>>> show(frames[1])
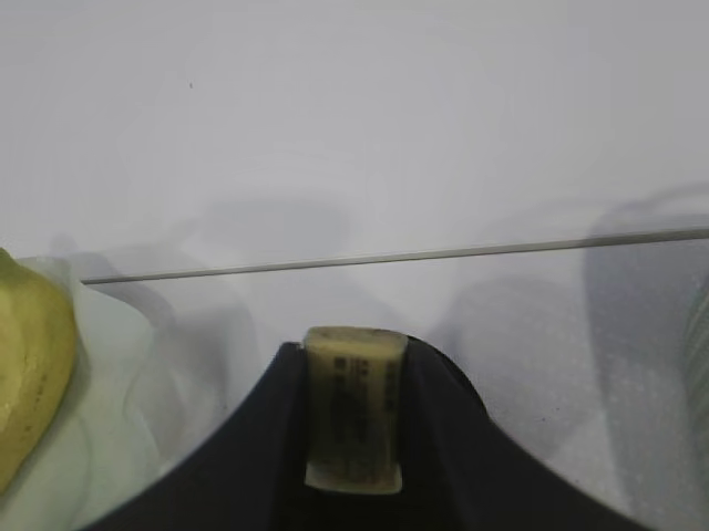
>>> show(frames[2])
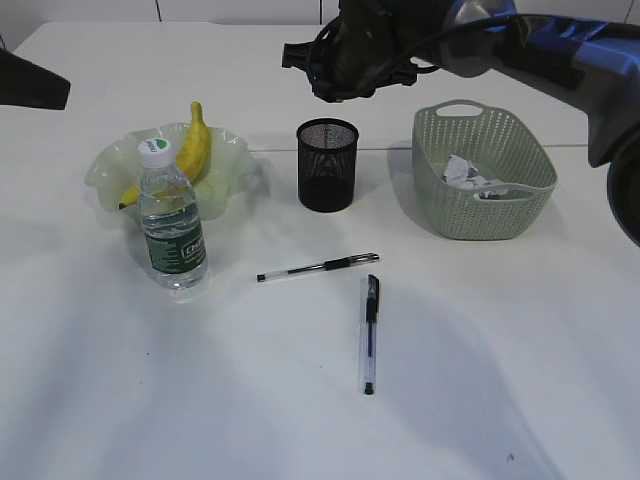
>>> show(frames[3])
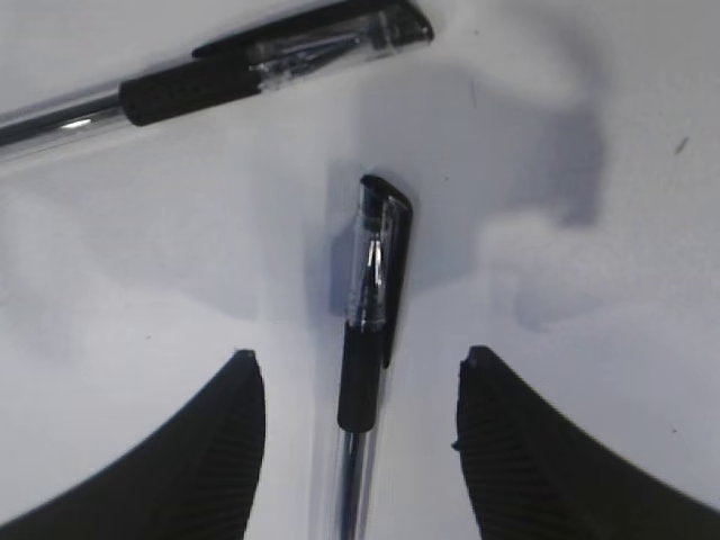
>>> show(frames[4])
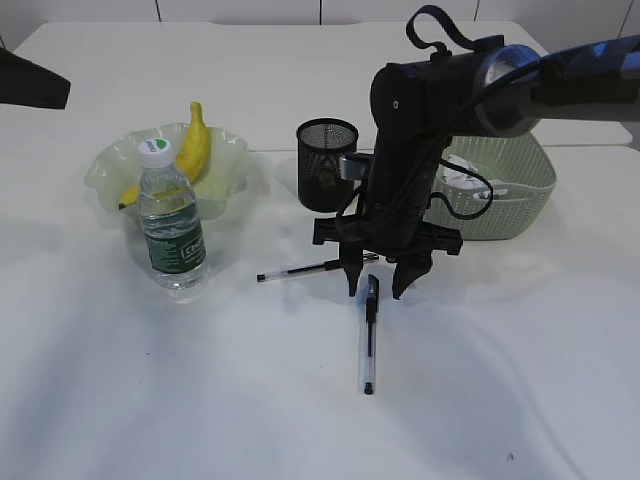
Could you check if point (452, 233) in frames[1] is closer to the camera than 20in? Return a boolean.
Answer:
True
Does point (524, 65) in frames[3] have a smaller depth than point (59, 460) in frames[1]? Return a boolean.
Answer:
True
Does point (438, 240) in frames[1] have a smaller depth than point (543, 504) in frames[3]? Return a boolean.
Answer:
False
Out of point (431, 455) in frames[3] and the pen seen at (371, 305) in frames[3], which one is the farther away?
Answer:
Point (431, 455) in frames[3]
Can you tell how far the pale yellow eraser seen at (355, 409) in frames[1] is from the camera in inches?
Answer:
4.2in
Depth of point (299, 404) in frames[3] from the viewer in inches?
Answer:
6.2in
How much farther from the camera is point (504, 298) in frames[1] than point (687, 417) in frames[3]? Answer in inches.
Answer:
6.0in
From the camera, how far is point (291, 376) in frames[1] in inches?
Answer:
3.9in
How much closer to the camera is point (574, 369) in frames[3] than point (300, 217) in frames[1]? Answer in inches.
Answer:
8.1in
